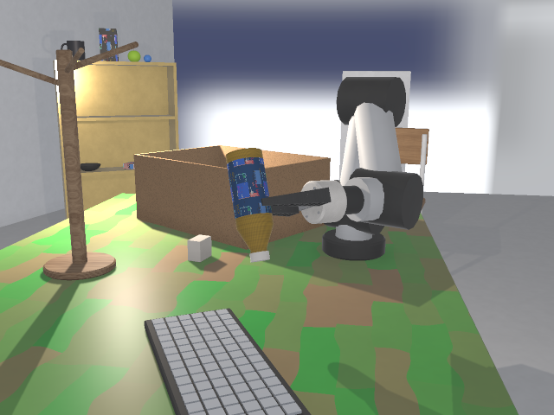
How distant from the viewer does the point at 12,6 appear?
411.0 centimetres

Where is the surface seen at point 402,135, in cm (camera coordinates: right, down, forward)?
(71.0, -40.8, 308.7)

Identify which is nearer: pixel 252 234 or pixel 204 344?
pixel 204 344

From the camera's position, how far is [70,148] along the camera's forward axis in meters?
0.985

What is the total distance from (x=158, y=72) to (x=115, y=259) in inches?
91.27

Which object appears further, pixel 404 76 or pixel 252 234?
pixel 404 76

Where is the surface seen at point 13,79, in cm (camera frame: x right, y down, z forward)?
(-201.0, -98.0, 417.4)

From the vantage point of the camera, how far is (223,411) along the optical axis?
1.864 ft

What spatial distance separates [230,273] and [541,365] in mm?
1702

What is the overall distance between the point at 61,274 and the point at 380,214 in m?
0.582

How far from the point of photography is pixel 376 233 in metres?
1.120

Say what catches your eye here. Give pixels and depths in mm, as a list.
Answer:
- bottle (250, 201): 827 mm
- block (199, 248): 1085 mm

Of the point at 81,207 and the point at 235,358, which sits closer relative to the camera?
the point at 235,358

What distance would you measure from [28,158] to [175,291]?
393.1 centimetres

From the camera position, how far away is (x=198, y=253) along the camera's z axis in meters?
1.089

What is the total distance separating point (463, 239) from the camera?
3958mm

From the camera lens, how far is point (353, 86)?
3.675 ft

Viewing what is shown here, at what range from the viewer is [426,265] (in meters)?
1.082
